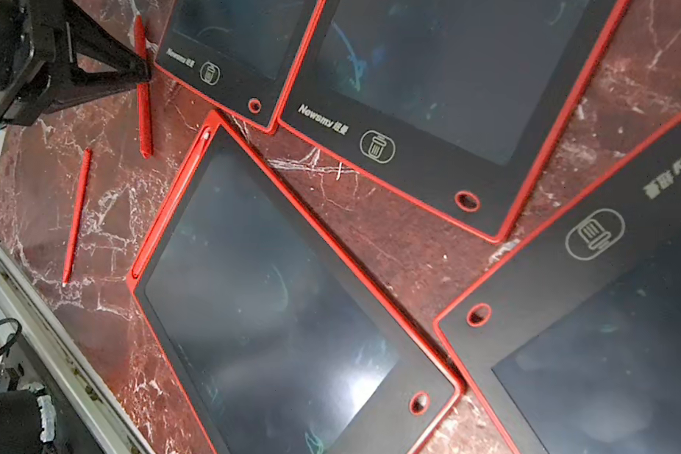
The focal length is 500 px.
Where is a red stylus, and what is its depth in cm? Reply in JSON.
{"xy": [79, 204], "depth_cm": 43.9}
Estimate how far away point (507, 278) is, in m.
0.200
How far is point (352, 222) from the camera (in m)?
0.256
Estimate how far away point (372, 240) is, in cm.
24.7
